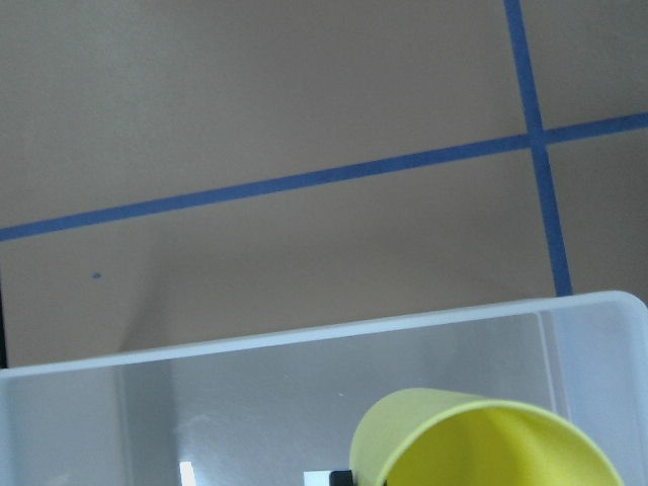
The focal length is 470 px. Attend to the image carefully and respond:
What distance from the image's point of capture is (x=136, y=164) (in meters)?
0.307

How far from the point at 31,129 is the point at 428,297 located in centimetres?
28.3

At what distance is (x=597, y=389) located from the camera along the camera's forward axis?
0.285 meters

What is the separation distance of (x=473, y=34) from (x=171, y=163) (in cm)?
20.9

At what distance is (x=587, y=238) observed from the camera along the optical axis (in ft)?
0.947

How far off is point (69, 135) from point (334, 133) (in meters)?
0.175

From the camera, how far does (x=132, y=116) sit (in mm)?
308

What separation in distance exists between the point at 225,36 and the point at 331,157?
0.346 feet

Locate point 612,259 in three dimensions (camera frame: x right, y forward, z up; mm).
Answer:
(176, 287, -9)

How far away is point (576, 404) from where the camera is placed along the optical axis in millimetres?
285

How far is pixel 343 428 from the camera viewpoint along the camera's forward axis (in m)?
0.294

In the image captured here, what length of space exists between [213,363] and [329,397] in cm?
7.7

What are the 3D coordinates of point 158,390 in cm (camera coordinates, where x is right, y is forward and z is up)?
(-10.6, 30.1, -9.2)

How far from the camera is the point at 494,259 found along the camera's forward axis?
0.292m

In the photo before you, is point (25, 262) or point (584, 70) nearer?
point (584, 70)

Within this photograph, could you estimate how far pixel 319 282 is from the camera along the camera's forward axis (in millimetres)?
298

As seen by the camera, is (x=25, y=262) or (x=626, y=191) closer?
(x=626, y=191)

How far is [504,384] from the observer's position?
287mm

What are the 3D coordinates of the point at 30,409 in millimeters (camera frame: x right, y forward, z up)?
(-191, 305, -107)

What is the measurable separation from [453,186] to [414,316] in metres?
0.084
